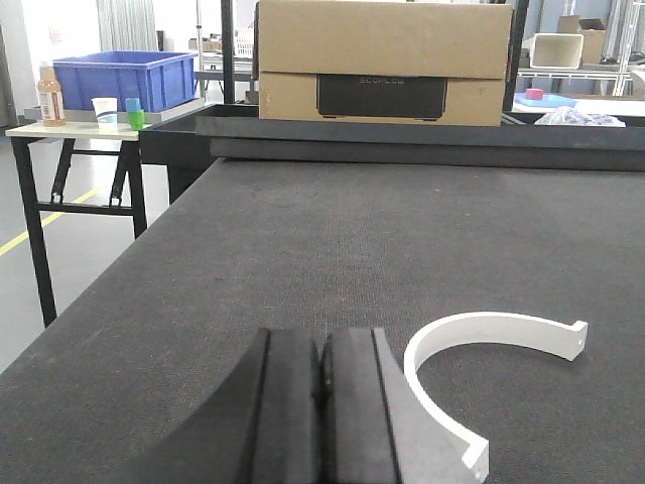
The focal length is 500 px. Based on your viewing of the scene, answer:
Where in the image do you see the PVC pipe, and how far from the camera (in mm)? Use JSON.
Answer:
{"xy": [484, 323], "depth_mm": 402}

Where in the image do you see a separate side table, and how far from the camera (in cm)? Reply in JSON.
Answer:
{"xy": [60, 130], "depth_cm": 136.8}

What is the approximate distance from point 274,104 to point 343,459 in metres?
0.900

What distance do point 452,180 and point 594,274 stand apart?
349 mm

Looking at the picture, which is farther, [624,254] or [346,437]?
[624,254]

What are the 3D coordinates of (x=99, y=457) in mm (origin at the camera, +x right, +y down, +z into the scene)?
(-123, 139, 292)

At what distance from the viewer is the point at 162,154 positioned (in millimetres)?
1338

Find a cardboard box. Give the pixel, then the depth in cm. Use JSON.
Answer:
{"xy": [383, 45], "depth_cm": 90.2}

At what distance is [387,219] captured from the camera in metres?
0.671

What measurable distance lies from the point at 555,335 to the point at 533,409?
7.8cm

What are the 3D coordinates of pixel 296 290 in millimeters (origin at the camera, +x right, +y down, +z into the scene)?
(-13, 69, 479)

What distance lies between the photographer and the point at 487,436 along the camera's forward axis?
312 millimetres

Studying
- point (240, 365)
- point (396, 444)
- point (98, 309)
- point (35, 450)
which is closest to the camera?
point (396, 444)

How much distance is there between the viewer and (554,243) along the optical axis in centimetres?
60.6

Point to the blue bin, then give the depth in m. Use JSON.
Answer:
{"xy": [122, 80], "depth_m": 1.447}

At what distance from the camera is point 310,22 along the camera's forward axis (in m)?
0.896

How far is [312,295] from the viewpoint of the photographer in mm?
470

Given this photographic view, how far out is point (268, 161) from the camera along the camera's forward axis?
95.6cm

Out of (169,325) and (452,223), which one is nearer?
(169,325)

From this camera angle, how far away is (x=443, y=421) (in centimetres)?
29.2

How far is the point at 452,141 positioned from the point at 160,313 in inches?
25.99
